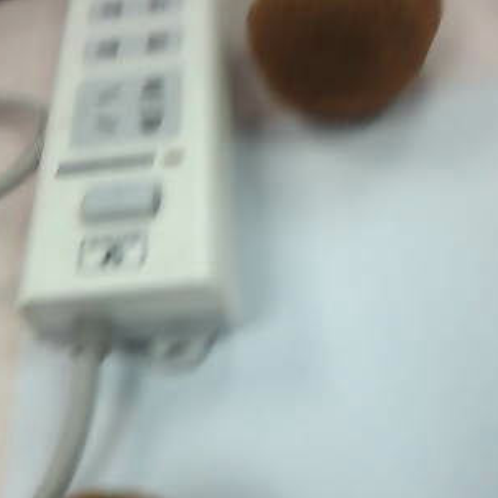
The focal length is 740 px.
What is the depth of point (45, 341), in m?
0.232
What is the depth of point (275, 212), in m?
0.247
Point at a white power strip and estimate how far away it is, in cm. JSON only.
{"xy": [129, 240], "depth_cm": 20.2}
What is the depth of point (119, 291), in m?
0.193
